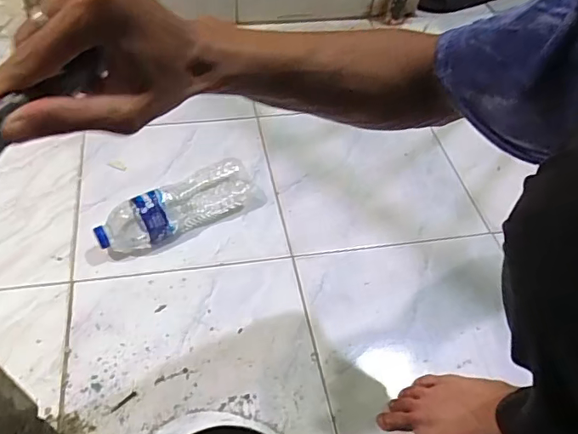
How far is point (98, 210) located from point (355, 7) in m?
0.712

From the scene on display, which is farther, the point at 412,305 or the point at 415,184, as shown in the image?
the point at 415,184

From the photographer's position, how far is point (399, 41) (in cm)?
38.5

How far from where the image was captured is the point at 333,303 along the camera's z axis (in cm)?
64.5

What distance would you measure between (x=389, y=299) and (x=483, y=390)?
15.4 cm

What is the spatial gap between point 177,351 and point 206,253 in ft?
0.482

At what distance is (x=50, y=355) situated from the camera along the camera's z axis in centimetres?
55.8

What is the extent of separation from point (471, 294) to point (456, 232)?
107mm

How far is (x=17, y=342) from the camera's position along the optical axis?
565 millimetres

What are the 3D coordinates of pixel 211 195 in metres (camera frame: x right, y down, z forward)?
(-0.115, -0.032, 0.711)

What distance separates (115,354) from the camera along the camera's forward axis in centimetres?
57.0

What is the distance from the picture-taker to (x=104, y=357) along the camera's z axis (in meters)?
0.566

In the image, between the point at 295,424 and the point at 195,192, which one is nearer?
the point at 295,424

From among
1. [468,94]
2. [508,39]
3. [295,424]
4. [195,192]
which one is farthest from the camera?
[195,192]

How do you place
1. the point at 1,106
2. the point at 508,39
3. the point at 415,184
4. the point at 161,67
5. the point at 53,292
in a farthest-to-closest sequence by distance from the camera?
1. the point at 415,184
2. the point at 53,292
3. the point at 508,39
4. the point at 161,67
5. the point at 1,106

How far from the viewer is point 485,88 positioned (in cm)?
35.3

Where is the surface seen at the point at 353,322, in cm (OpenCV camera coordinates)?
(8.2, 13.5, 63.2)

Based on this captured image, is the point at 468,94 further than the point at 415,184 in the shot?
No

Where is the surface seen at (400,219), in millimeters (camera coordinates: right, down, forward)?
(168, 3, 745)

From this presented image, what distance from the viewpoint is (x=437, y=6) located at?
1.103 m

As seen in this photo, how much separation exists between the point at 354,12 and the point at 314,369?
797 mm

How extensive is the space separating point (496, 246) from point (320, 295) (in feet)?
0.897

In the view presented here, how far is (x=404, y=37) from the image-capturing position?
38.8cm
